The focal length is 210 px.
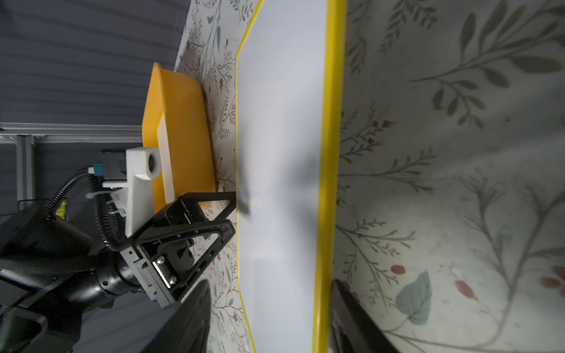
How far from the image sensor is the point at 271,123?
0.489 ft

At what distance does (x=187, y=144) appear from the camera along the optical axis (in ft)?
1.022

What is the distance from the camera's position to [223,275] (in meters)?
0.375

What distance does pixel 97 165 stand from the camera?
202mm

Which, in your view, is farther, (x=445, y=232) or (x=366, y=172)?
(x=366, y=172)

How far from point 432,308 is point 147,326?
87.3 centimetres

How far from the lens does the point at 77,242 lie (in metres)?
0.200

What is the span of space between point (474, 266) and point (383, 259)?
0.045 metres

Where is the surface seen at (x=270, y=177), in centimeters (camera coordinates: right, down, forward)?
(-0.9, 0.1, 15.4)

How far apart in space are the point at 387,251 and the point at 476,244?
0.148ft

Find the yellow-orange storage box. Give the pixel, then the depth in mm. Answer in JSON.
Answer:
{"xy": [182, 119], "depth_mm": 311}

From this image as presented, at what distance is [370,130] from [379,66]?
0.119 ft

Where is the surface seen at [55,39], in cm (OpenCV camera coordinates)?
(-46.4, -26.1, 39.8)

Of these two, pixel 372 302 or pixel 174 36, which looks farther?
pixel 174 36

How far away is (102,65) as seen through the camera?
484 mm

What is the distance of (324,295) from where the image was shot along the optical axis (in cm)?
9.5

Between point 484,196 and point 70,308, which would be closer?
point 484,196

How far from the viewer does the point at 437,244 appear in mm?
118
